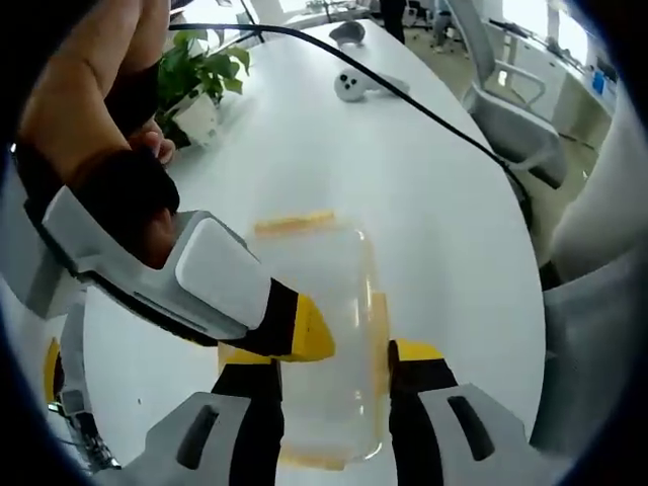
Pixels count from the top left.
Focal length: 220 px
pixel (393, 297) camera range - 18.4 centimeters.
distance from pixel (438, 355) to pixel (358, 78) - 39.4 centimeters.
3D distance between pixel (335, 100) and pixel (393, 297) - 34.6 centimeters.
